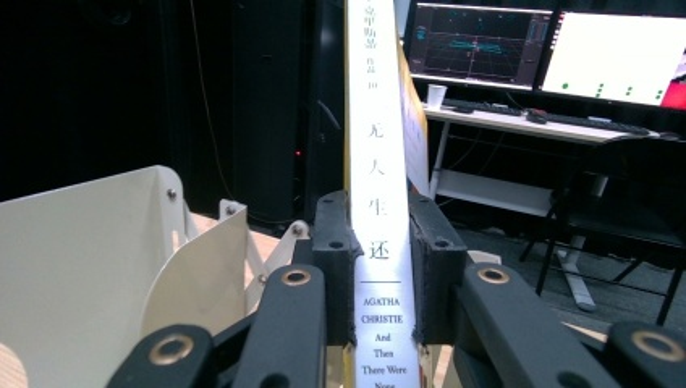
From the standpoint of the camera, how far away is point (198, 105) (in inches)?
59.21

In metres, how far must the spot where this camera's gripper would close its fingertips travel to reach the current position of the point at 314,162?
1.527

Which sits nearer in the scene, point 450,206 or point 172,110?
point 172,110

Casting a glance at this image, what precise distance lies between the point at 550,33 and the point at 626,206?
80.8cm

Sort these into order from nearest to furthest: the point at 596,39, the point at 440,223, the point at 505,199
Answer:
the point at 440,223 → the point at 596,39 → the point at 505,199

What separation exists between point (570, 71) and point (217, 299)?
5.842 feet

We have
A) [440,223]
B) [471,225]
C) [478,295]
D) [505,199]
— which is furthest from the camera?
[471,225]

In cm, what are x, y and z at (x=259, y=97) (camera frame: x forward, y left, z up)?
(151.5, 35.6, 41.4)

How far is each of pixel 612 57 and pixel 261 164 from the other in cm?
156.3

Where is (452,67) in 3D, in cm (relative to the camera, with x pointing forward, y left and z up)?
(171.7, -53.8, 62.1)

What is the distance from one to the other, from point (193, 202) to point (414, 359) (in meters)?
1.706

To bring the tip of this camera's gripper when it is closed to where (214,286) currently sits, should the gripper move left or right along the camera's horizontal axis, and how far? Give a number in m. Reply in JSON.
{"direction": "left", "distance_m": 0.100}

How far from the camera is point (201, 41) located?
142.6 centimetres

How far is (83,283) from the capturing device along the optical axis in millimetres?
242

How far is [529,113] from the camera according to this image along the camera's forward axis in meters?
1.517

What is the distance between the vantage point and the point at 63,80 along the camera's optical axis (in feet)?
3.780

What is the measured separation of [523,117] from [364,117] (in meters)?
1.604

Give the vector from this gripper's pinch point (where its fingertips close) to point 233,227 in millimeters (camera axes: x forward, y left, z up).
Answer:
(140, 87, -17)

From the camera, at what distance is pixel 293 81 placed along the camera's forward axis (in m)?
1.444

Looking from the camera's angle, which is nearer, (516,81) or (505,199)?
(516,81)

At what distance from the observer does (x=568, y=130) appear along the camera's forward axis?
1.340m

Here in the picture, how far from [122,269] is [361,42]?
0.264 metres

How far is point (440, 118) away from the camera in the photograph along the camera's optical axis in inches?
56.79

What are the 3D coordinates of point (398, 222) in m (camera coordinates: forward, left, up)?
(0.085, -0.014, -0.007)

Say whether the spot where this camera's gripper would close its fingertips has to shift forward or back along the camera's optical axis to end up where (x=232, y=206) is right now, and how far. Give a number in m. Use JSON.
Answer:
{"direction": "forward", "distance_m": 0.155}

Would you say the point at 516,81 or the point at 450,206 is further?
the point at 450,206

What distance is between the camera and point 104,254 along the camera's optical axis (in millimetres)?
252
